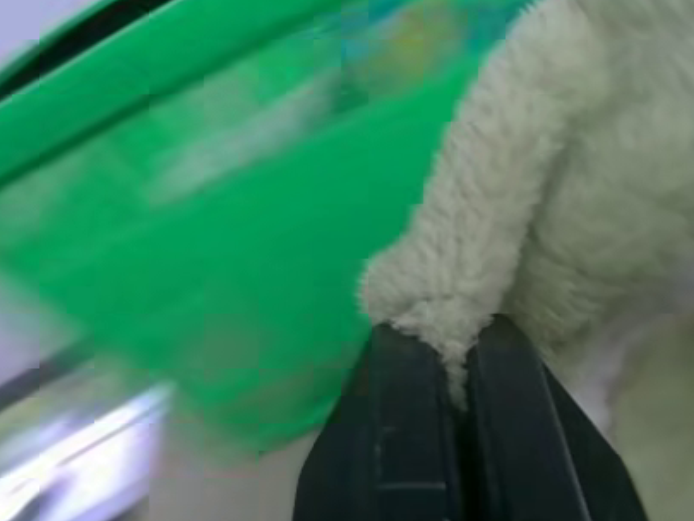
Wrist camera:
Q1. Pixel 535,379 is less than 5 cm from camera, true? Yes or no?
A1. No

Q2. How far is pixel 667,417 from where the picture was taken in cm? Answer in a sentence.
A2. Pixel 667,417 sits about 10.7 cm away.

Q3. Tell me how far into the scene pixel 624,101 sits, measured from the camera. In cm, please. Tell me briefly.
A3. Close to 8.2 cm.

